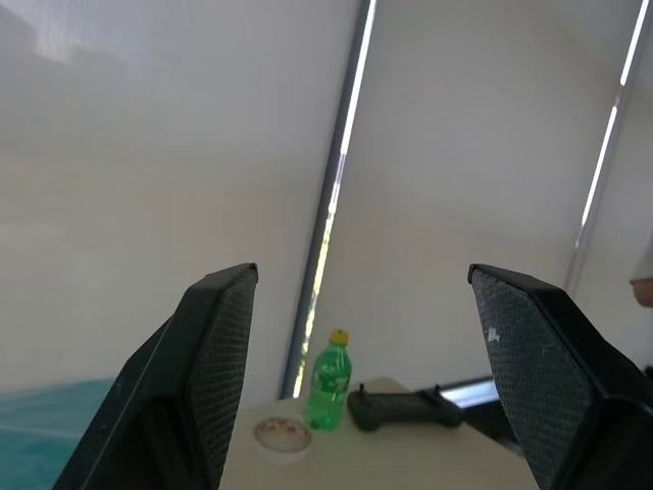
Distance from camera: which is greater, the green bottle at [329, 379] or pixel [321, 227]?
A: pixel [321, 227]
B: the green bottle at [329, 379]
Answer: A
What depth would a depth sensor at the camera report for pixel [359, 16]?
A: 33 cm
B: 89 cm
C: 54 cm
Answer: B
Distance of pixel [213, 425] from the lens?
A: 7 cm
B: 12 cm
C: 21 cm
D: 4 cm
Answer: A
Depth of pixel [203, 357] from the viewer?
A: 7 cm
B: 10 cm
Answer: A
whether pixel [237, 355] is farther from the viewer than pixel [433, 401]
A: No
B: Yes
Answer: A
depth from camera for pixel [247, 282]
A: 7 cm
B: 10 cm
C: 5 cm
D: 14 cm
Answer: B
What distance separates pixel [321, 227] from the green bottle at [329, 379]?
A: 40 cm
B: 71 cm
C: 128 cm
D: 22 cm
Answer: A
